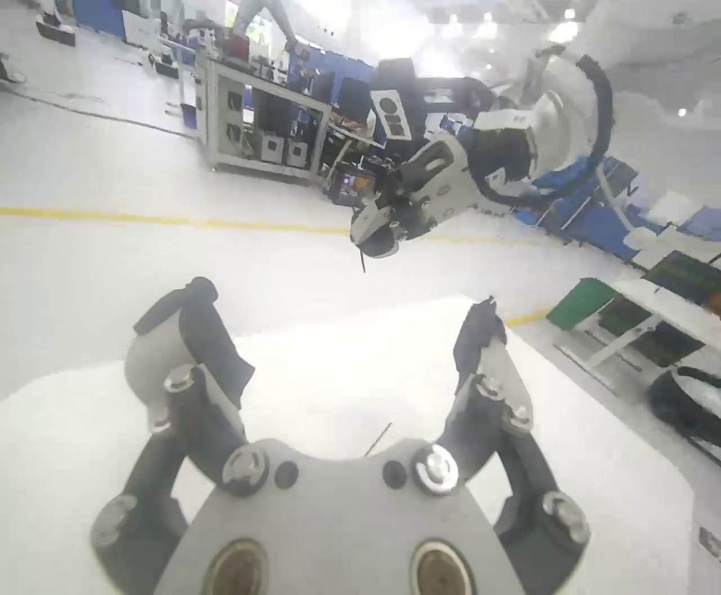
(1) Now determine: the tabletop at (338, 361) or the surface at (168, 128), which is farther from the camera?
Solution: the surface at (168, 128)
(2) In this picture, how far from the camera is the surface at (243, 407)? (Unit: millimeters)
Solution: 359 mm
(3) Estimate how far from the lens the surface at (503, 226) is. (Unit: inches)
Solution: 190.9 in
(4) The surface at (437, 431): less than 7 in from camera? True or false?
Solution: false
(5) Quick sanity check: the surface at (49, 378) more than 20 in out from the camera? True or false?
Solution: false
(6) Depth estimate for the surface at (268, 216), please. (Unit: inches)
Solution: 90.7 in
